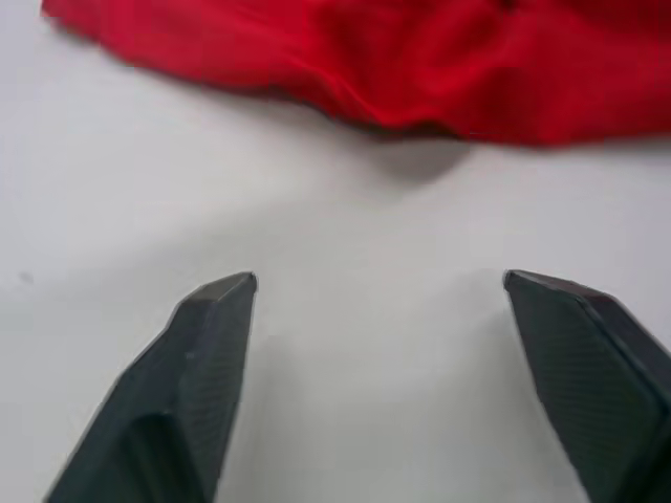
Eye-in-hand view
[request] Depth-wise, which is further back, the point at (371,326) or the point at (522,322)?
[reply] Probably the point at (371,326).
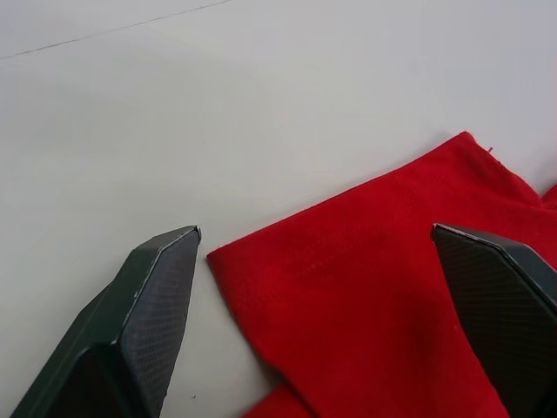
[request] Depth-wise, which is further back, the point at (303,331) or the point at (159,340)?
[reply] Probably the point at (303,331).
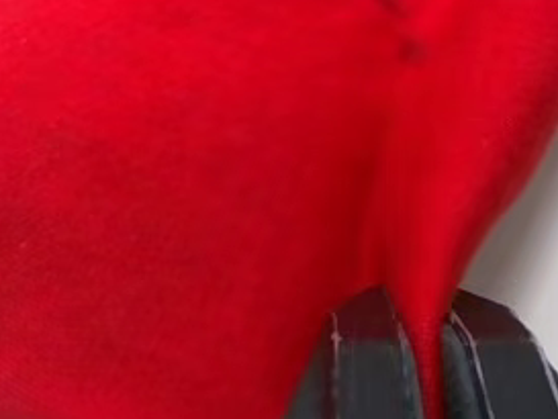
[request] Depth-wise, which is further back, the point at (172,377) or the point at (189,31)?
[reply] Probably the point at (189,31).
